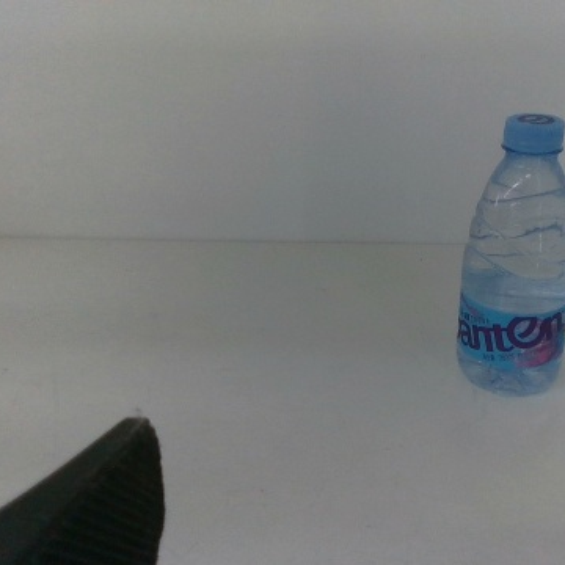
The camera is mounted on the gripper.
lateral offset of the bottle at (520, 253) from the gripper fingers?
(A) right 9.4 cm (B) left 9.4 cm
(A) right 9.4 cm
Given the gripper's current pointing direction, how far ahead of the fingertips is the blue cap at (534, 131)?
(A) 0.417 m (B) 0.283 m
(B) 0.283 m
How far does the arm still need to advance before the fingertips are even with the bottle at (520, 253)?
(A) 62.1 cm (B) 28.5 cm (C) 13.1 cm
(B) 28.5 cm
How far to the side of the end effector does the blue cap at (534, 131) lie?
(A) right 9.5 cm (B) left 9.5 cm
(A) right 9.5 cm
